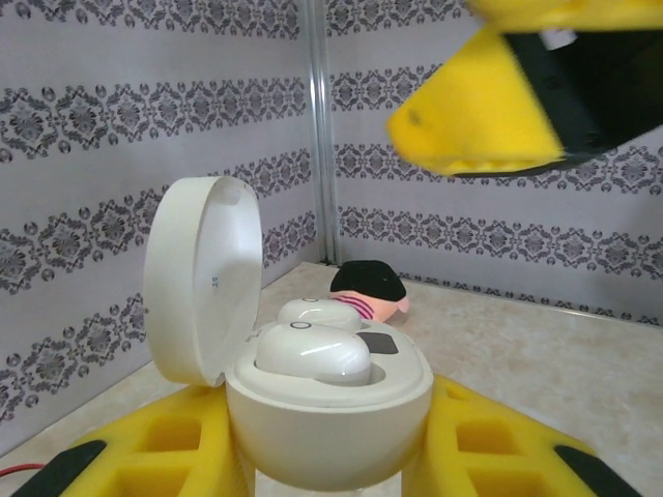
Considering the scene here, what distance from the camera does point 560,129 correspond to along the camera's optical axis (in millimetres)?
146

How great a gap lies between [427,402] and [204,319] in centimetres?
4.1

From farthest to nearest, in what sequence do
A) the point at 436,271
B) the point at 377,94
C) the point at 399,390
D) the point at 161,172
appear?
the point at 436,271 > the point at 377,94 > the point at 161,172 > the point at 399,390

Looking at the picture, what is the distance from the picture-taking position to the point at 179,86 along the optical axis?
22.56 inches

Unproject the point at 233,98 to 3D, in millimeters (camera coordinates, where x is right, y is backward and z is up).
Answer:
(-148, -659, 248)

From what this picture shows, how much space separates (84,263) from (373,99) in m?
0.561

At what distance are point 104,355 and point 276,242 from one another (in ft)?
1.202

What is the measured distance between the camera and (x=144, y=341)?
1.897 feet

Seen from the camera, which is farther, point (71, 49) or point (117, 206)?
point (117, 206)

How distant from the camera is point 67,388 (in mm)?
495

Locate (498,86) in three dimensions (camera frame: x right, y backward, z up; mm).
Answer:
(63, -146, 60)

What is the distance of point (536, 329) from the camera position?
588 mm

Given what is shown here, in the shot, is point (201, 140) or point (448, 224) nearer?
point (201, 140)

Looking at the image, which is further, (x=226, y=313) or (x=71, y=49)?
(x=71, y=49)

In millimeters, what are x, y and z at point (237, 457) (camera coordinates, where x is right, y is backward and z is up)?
(-15, -71, -36)

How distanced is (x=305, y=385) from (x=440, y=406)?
26 mm

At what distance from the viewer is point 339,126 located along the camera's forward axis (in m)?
0.827

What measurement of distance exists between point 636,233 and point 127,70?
759 millimetres

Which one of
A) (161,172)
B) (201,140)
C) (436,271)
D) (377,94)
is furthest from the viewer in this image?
(436,271)

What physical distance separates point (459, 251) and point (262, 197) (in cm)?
38.7

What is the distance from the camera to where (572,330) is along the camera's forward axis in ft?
1.897

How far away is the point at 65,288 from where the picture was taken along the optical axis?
481 mm

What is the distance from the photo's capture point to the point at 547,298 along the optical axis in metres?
0.721
